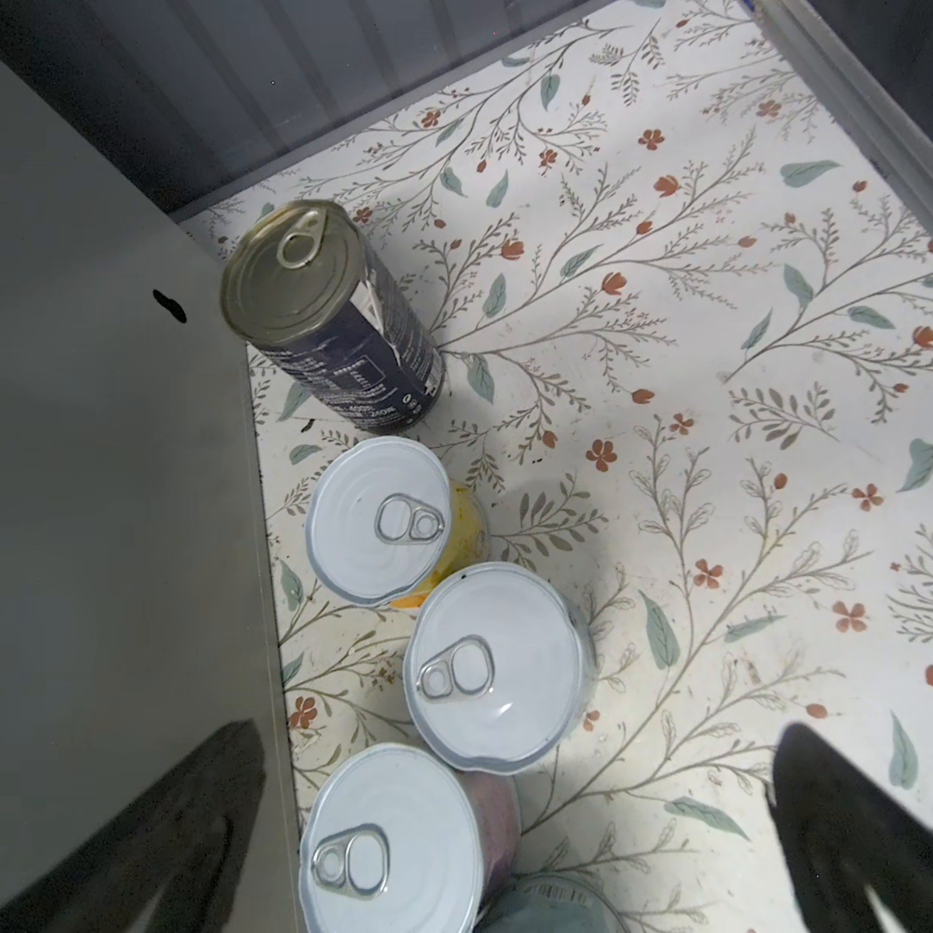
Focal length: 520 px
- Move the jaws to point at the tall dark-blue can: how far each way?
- left: 8.9 cm / up: 4.0 cm
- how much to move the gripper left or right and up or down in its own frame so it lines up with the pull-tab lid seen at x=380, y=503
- left: 6.2 cm / down: 4.3 cm
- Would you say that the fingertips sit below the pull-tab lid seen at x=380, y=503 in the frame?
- yes
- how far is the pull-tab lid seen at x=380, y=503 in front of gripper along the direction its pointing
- 15.0 cm
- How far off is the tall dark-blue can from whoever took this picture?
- 23.6 cm
